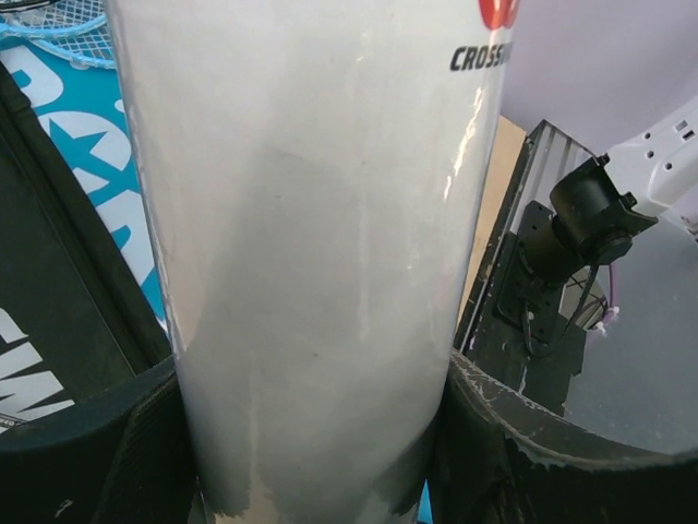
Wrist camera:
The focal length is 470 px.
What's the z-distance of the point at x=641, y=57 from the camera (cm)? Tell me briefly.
I'd estimate 61.8 centimeters.
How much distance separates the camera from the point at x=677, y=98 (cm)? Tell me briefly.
About 63.3 centimeters.
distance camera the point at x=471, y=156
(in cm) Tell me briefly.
About 6.9 centimeters.
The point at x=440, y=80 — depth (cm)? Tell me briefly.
The camera is 5.9 centimeters from the point at x=440, y=80.
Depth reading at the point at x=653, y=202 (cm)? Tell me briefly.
Roughly 40.0 centimeters.
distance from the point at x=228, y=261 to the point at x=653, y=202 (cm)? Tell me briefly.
Approximately 43.8 centimeters.
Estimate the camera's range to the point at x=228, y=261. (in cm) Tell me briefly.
6.8 centimeters from the camera.
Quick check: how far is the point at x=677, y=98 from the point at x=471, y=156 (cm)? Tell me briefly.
~74.0 centimeters
